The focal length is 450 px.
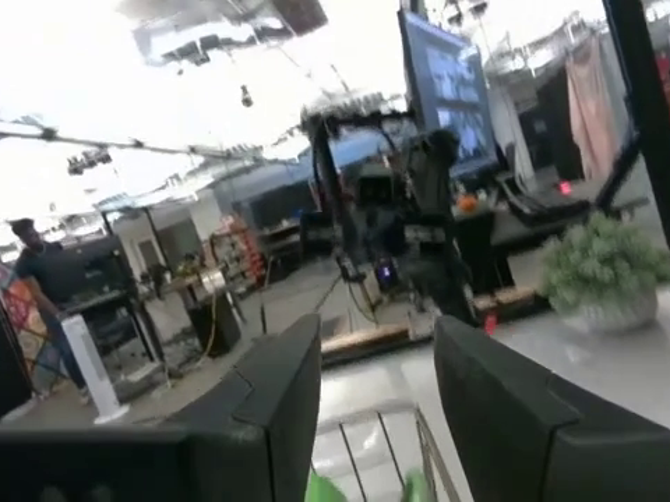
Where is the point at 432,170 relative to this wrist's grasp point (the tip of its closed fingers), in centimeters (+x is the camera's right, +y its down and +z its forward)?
(10.0, -11.1, 40.6)

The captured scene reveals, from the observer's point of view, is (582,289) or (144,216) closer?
(582,289)

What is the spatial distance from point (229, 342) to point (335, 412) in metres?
3.201

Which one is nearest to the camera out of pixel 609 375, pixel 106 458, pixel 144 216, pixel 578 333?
pixel 106 458

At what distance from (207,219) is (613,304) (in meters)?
4.236

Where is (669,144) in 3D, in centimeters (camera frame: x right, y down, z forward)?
(48.0, -15.3, 64.1)

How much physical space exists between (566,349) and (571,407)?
18.85 inches

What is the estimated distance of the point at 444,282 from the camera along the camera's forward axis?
52.4 centimetres

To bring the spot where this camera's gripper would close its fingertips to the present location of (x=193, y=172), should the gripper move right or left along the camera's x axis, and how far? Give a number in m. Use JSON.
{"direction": "left", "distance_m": 1.440}

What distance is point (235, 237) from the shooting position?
4.226 metres

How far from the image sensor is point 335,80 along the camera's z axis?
168.55 inches

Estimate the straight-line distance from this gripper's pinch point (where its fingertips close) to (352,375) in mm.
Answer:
505

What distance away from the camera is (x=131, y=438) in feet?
0.115

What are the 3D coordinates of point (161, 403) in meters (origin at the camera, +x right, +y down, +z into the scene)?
(-1.138, 1.002, 2.944)

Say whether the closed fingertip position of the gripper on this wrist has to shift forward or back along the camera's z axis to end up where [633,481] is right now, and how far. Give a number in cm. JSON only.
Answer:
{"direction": "back", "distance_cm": 6.5}

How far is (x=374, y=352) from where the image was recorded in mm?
638

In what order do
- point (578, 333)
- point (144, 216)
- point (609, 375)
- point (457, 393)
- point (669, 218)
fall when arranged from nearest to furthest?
point (457, 393)
point (609, 375)
point (578, 333)
point (669, 218)
point (144, 216)

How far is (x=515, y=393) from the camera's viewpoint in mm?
67

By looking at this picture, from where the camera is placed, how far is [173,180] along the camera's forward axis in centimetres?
456.3

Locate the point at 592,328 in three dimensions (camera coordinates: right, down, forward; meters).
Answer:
(0.289, 0.087, 0.501)

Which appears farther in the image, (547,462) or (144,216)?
(144,216)

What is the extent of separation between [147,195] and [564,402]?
4.904m

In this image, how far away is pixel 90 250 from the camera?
3603 millimetres

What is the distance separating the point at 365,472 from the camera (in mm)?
408

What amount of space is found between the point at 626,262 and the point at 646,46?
32.2 centimetres

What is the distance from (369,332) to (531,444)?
65.1cm
